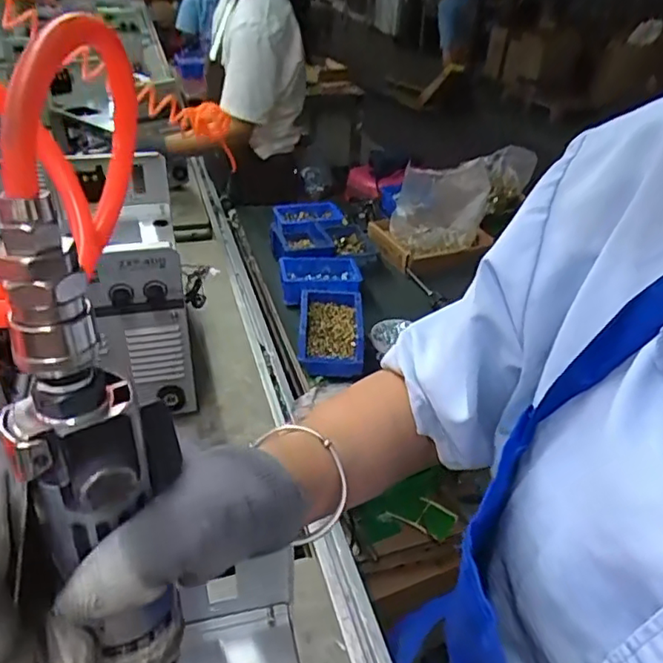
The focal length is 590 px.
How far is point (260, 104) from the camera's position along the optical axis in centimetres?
150.2

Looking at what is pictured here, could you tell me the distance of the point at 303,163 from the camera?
8.955 ft

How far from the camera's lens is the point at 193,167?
5.245ft

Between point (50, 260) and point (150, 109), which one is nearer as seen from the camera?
point (50, 260)

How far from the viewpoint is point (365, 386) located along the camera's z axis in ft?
1.31

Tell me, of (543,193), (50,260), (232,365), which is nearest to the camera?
(50,260)

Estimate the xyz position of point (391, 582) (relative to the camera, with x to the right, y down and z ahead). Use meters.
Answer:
(0.120, 0.497, 1.162)

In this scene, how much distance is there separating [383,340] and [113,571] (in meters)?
0.84

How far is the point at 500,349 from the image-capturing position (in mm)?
311

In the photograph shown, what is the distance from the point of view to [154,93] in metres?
1.30

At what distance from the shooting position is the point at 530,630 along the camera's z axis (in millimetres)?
307

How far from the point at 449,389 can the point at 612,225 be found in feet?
0.43

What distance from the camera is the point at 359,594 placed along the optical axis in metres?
0.65

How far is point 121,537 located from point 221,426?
695 millimetres

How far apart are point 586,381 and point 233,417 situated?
690mm

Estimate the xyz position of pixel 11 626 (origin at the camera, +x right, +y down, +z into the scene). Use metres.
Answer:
(-0.099, 0.091, 0.181)

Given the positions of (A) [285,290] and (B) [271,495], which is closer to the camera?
(B) [271,495]

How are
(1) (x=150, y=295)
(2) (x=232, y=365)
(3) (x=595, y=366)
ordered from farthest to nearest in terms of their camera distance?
(2) (x=232, y=365), (1) (x=150, y=295), (3) (x=595, y=366)

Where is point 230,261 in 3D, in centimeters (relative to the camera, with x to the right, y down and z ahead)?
(-23.4, -16.2, 135.5)

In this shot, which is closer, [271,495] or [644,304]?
[644,304]

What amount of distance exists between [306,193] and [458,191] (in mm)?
1671

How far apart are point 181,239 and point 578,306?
121.8 cm

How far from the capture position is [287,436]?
0.33 meters
